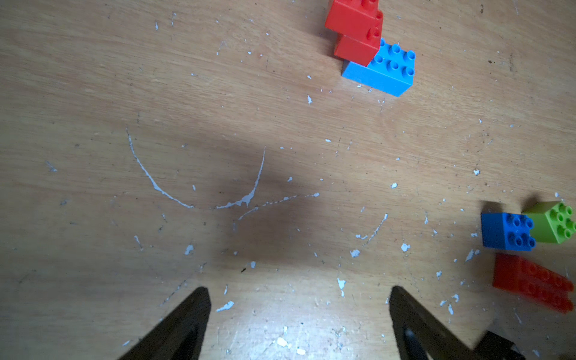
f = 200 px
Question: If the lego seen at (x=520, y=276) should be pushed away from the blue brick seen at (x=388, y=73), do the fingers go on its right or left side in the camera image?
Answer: Left

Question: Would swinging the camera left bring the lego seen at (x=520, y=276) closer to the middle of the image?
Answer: No

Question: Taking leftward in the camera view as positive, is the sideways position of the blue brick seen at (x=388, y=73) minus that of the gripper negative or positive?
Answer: Negative

